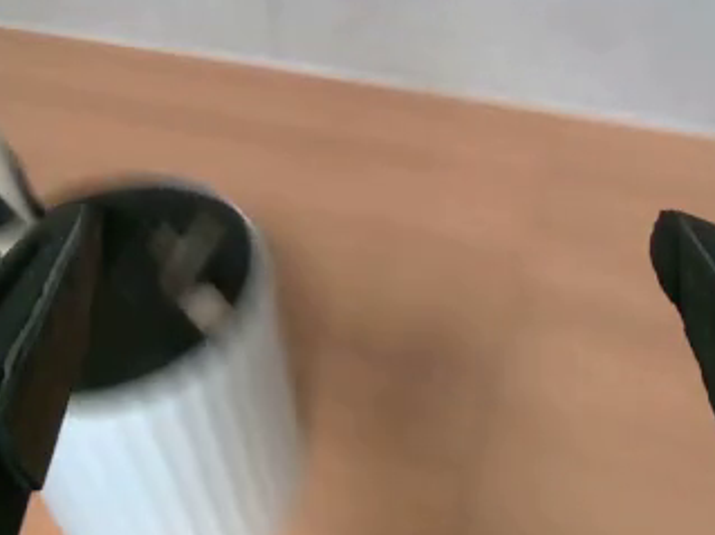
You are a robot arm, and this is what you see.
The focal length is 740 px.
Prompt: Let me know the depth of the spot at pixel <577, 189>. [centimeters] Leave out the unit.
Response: 65.5

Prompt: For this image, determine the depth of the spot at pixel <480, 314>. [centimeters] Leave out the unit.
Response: 55.0

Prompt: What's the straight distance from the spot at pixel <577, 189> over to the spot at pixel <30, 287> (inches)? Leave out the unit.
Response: 23.6

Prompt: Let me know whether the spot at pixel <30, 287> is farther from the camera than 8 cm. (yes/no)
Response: yes

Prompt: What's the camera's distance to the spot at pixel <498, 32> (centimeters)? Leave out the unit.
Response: 67.2

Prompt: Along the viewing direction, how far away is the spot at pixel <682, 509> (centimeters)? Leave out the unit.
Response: 43.8

